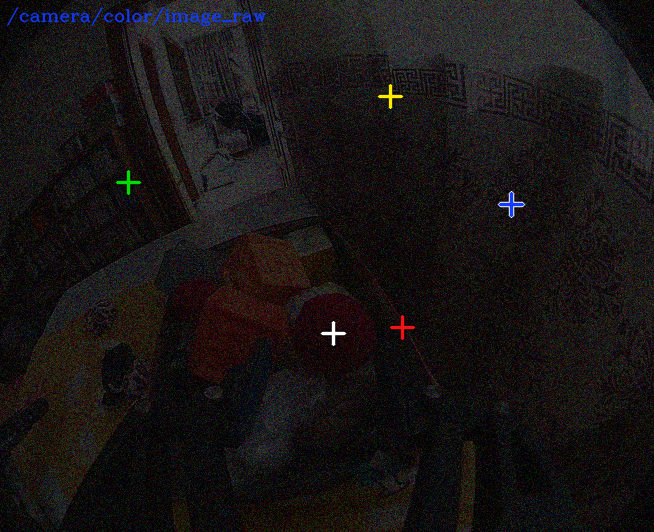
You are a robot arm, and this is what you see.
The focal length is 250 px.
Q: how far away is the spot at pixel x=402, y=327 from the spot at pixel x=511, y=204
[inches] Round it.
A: 10 inches.
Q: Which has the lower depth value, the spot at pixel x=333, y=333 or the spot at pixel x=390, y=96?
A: The spot at pixel x=333, y=333.
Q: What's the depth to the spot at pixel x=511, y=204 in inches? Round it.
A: 10 inches.
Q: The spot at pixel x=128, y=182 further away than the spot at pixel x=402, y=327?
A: Yes.
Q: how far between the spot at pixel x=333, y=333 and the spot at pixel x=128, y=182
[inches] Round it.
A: 64 inches.
